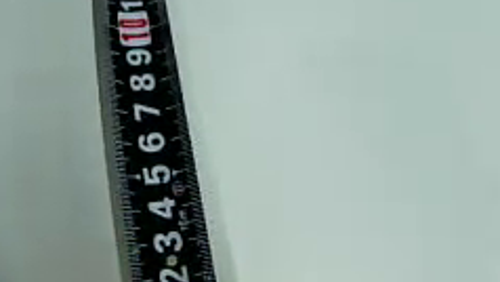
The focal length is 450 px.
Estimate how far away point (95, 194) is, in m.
0.138
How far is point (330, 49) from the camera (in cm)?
15.6
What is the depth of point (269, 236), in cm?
13.4
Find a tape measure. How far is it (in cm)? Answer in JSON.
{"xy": [152, 169], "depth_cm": 12.1}
